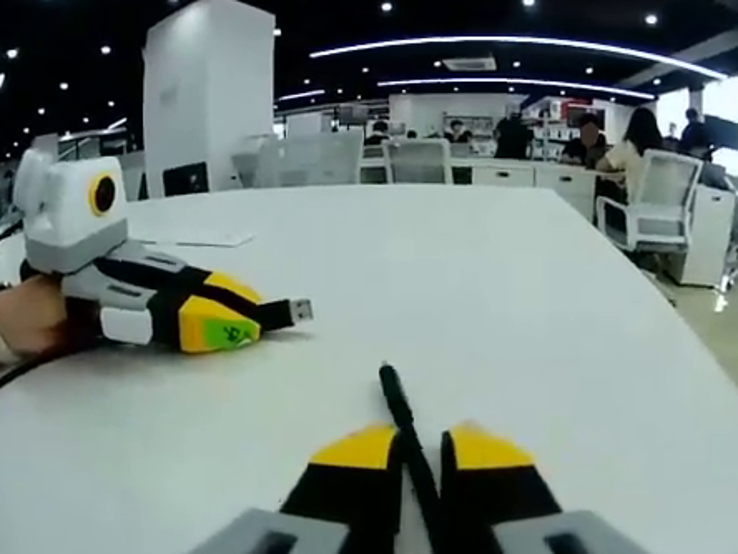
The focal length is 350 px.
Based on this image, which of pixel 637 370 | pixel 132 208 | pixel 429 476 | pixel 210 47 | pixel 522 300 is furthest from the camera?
pixel 210 47

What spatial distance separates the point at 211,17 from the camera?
89.61 inches

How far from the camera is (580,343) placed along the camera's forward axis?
6.70 inches

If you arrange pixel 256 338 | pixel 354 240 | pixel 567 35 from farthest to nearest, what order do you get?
pixel 567 35
pixel 354 240
pixel 256 338

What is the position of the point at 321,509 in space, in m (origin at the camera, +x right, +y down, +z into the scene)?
(-0.013, 0.053, 0.067)

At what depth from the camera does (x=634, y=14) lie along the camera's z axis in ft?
7.931

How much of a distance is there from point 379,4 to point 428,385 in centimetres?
479.1

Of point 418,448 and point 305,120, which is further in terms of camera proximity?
point 305,120

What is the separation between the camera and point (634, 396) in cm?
12.1

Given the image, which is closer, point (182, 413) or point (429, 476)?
point (429, 476)

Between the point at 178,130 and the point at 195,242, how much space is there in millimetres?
3040

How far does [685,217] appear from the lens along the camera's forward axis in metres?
1.398

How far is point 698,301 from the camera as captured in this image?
63.84 inches

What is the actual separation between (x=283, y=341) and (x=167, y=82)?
3.617 metres

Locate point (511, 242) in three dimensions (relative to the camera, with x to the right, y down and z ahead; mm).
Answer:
(158, -39, 366)

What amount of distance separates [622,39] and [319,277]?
579.8 cm

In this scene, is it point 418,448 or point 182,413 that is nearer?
point 418,448

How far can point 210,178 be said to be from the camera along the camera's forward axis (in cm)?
279.2

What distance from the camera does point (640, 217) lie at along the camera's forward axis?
4.908 ft

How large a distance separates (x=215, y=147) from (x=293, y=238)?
113.75 inches

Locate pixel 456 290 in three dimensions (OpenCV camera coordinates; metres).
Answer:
(0.065, 0.010, 0.256)

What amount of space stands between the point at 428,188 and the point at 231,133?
2.799 meters

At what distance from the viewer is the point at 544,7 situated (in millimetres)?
2993
